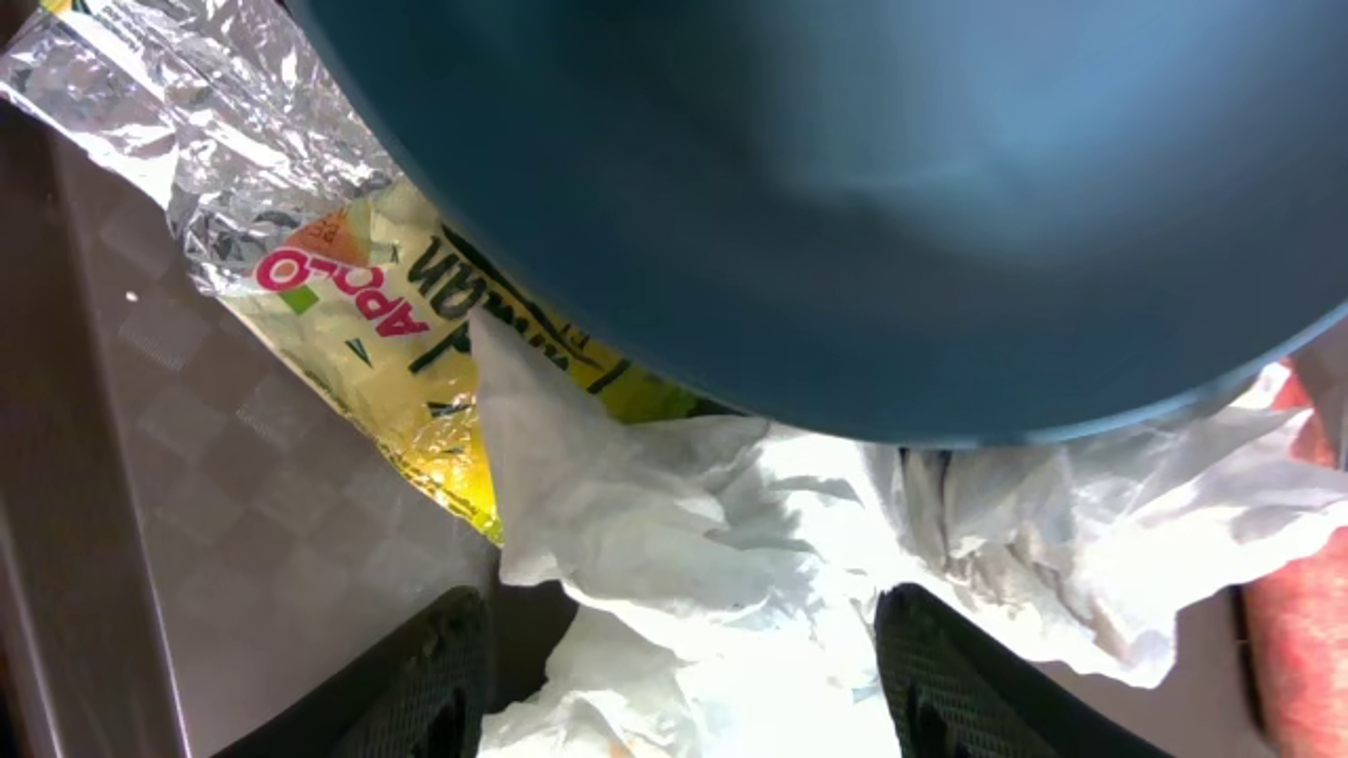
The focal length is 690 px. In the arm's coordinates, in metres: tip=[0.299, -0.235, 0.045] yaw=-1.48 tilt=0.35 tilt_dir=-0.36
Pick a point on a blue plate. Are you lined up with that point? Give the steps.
Blue plate: at (942, 222)
Where the gripper would land: (663, 592)
Gap right in the picture ~ 0.063 m
Gap up in the picture ~ 0.060 m
Picture right, in the arm's axes = (cos(yaw), sin(yaw)) = (cos(-1.48), sin(-1.48)) = (0.091, -0.996)
Picture up, in the arm's axes = (-sin(yaw), cos(yaw)) = (0.996, 0.091)
Move = gap right * picture right + gap up * picture up = 0.063 * (0.091, -0.996) + 0.060 * (0.996, 0.091) = (0.065, -0.057) m
Goal = tip + move = (0.299, -0.235) + (0.065, -0.057) = (0.364, -0.292) m
Length of the move = sqrt(0.065**2 + (-0.057)**2) = 0.086 m
Lined up (within 0.02 m)? 0.086 >= 0.02, so no
